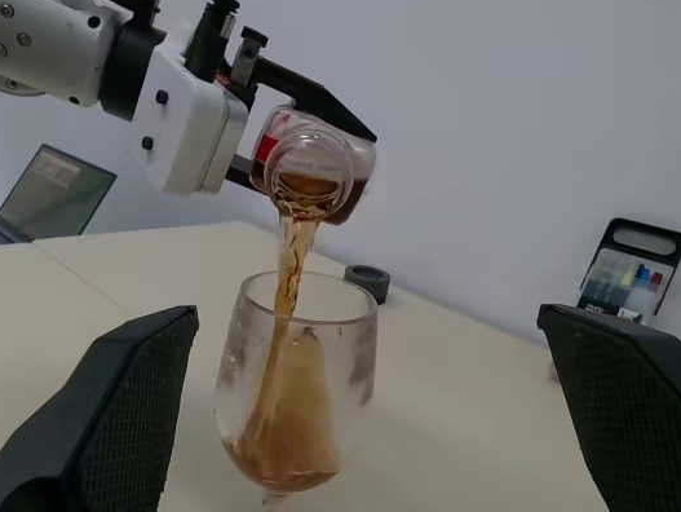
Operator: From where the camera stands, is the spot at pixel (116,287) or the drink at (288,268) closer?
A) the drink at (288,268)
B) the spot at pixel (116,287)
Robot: A
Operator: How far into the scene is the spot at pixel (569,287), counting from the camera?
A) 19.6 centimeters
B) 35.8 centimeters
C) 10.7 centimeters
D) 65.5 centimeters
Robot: D
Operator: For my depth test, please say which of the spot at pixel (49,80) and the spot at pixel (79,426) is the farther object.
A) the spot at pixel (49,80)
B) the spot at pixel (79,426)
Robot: A
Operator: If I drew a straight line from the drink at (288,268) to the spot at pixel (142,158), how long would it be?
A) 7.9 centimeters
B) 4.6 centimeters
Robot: A
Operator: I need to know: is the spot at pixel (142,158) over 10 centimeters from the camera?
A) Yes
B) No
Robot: A
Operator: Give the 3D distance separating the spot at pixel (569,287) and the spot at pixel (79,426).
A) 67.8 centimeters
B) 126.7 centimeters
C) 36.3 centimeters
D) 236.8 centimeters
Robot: A
